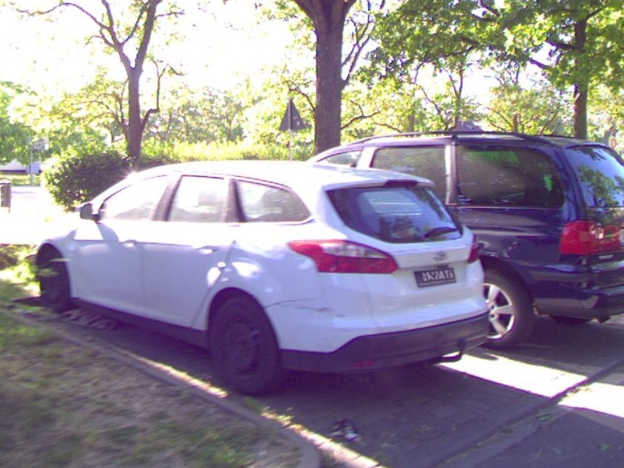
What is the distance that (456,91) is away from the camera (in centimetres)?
3203

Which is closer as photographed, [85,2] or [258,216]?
[258,216]

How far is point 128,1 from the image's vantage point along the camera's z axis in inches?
747

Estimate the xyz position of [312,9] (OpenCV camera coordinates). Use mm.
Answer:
(13, -4047, 13671)

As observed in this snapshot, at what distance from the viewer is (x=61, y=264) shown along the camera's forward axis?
6.59 meters

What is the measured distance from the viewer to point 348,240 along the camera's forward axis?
452cm

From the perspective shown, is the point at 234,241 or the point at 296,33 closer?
the point at 234,241

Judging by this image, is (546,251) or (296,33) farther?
(296,33)

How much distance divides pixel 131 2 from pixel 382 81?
34.3 ft

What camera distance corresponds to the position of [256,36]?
21.9 metres

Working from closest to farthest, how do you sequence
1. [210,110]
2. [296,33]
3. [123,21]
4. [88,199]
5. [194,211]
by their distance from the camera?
[194,211] < [88,199] < [123,21] < [296,33] < [210,110]

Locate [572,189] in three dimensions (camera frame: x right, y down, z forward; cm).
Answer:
(197, -35, 606)

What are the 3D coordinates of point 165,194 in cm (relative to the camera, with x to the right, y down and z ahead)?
(-113, -28, 562)

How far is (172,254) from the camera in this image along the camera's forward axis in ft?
17.6

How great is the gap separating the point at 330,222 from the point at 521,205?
2326 mm

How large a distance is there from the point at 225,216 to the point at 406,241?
4.07 ft

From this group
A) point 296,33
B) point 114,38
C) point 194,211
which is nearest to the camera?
point 194,211

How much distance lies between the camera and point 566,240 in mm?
6115

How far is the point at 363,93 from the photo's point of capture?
2847 cm

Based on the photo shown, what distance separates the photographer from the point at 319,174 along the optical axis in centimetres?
480

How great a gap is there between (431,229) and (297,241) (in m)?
0.84

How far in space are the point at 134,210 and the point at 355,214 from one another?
6.97ft

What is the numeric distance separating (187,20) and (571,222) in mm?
16957
